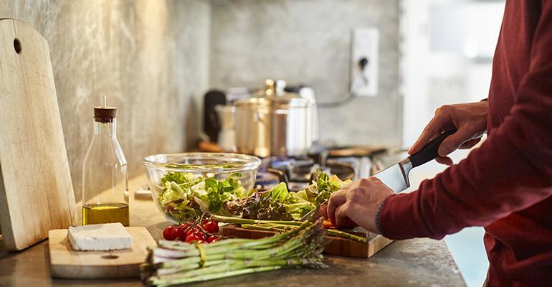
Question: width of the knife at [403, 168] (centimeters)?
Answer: 4.8

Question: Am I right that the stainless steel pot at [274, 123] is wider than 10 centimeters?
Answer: Yes

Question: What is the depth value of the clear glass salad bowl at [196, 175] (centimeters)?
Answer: 208.9

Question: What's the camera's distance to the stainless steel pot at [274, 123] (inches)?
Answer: 115.7

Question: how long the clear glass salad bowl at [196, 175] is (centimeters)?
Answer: 22.7

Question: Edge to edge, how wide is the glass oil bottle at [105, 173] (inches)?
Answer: 3.3

